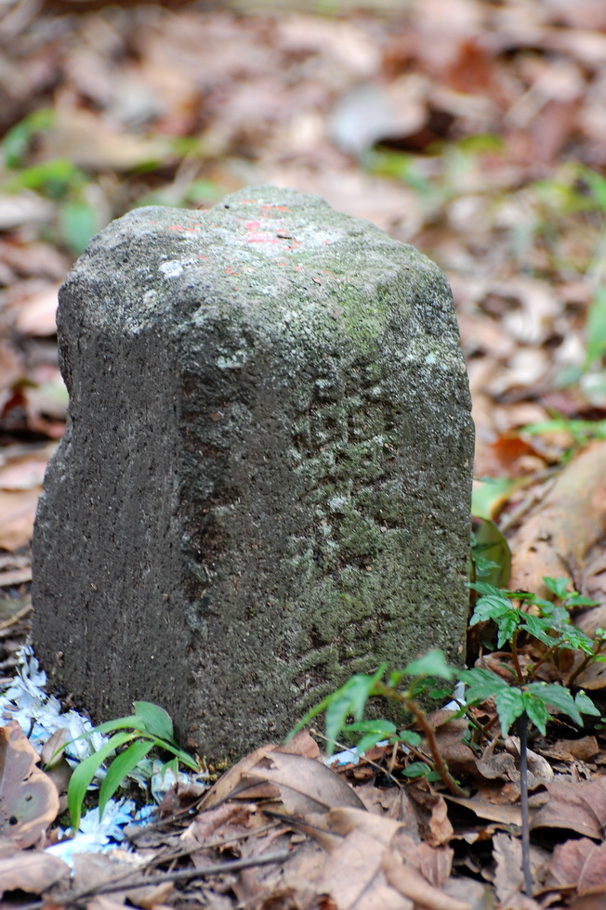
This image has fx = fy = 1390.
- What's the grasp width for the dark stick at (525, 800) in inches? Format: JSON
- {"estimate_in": 0.1}
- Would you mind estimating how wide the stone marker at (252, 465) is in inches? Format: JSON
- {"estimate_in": 6.4}
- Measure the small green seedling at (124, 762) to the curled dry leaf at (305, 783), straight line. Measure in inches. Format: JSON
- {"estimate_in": 2.8}
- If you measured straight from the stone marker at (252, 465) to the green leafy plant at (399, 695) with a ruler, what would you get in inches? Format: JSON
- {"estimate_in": 4.2}
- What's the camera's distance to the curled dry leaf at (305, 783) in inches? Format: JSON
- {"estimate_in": 21.2}
